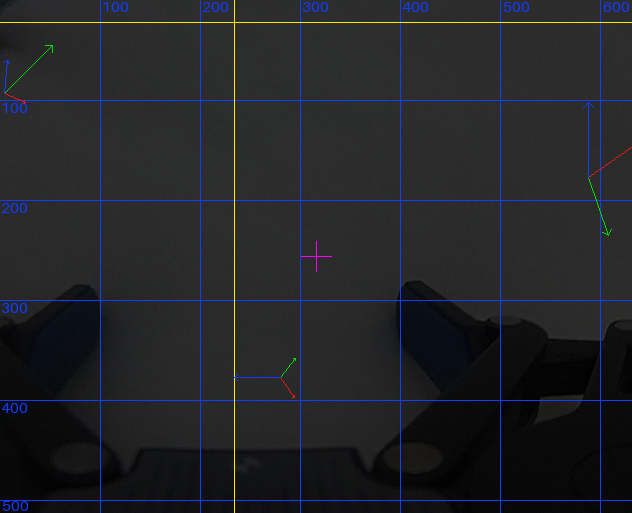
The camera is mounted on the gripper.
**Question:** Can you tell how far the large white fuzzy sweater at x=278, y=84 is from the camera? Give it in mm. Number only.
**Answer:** 253

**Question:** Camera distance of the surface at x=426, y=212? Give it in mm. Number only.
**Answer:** 203

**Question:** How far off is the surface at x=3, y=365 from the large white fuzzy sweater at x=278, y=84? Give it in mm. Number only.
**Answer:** 206

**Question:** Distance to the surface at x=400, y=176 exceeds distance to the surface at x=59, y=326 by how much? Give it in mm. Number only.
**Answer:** 110

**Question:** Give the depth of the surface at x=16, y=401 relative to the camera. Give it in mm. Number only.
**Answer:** 66

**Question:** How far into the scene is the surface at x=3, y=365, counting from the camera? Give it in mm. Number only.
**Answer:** 73

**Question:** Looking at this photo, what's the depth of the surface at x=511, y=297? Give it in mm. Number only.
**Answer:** 178

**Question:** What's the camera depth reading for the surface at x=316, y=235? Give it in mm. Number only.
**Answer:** 194

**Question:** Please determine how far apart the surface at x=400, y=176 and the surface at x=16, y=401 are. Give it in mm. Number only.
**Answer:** 172

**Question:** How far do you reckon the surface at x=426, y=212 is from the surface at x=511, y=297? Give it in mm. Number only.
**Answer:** 46

